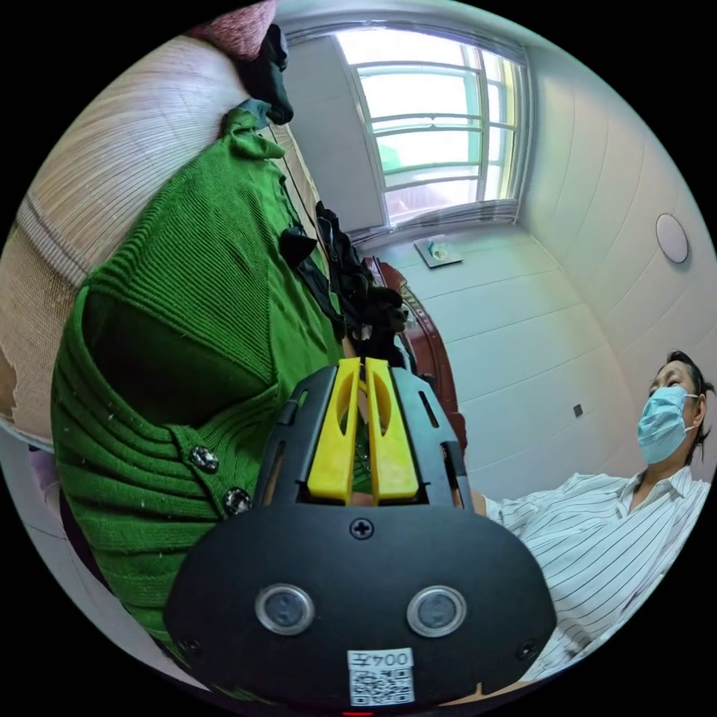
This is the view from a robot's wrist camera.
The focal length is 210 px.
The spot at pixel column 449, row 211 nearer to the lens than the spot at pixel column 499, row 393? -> No
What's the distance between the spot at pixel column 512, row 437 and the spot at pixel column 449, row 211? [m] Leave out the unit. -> 3.25
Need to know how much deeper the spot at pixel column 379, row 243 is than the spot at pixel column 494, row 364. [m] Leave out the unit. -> 0.98
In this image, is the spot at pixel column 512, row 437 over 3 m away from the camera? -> No
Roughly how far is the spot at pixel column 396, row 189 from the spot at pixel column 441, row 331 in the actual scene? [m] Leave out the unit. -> 2.14
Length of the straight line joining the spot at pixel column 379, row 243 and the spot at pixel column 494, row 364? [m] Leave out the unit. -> 2.47
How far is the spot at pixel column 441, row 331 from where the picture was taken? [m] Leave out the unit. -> 2.36
